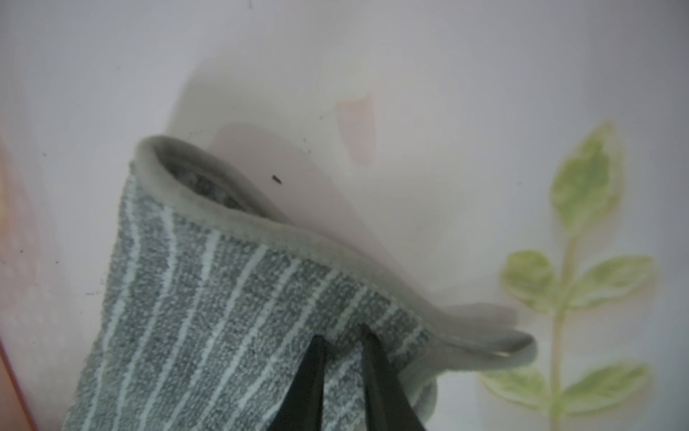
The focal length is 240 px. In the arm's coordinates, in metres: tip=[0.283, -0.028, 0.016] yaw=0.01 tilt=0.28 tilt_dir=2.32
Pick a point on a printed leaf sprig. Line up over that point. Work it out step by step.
Printed leaf sprig: pixel (587, 183)
Spot straight below the gripper: (342, 350)
Offset right in the picture ≈ 0.072 m
Offset up in the picture ≈ 0.064 m
Picture right, in the arm's axes = (cos(yaw), sin(yaw)) = (cos(0.01), sin(0.01)) = (1.000, 0.010)
Picture up, in the arm's axes = (-sin(yaw), cos(yaw)) = (-0.010, 1.000)
Move = offset right × picture right + offset up × picture up = 0.072 × (1.000, 0.010) + 0.064 × (-0.010, 1.000) = (0.071, 0.065) m
Target = tip + move = (0.283, -0.028) + (0.071, 0.065) = (0.354, 0.037) m
Length of the move = √(0.071² + 0.065²) = 0.096 m
Already lined up (within 0.02 m)? 0.096 ≥ 0.02, so no
